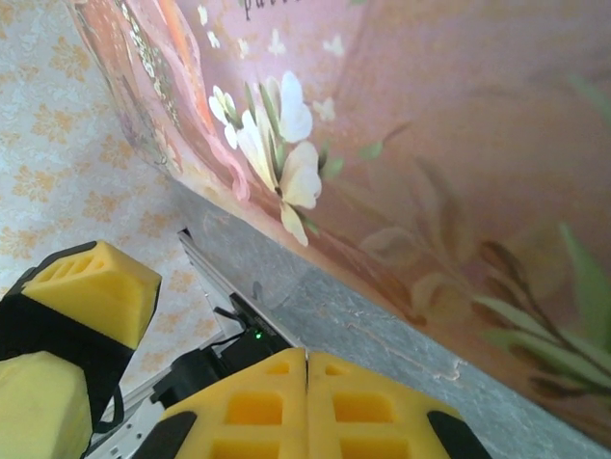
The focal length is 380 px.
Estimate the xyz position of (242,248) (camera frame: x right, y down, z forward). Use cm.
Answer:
(-7.1, 2.1, 42.4)

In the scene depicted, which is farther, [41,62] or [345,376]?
[41,62]

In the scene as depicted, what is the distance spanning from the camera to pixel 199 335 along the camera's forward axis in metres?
0.834

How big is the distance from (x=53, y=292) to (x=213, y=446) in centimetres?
14.5

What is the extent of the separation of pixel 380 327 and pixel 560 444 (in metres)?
0.111

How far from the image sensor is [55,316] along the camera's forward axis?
17.9 cm

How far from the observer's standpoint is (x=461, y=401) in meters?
0.218

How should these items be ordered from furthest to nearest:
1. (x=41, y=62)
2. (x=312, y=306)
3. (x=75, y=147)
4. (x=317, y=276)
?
(x=75, y=147) > (x=41, y=62) > (x=312, y=306) > (x=317, y=276)

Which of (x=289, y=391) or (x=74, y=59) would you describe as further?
(x=74, y=59)

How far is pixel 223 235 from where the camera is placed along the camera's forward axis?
1.524 ft

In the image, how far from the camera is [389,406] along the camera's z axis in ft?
0.223

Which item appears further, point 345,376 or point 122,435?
point 122,435

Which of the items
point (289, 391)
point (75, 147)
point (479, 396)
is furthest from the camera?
point (75, 147)

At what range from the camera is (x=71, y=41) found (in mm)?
519

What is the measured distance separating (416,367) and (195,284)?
62.1 cm

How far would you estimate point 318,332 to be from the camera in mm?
361

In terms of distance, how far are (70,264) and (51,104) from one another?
0.478 meters

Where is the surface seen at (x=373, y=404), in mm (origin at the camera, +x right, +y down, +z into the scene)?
(13, 33, 71)

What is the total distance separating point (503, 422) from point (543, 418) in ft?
0.097

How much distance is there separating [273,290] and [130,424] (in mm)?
230

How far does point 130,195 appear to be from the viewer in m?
0.641

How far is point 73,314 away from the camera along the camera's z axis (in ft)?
0.573

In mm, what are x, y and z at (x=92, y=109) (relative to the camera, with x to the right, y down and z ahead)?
(-319, -180, 563)
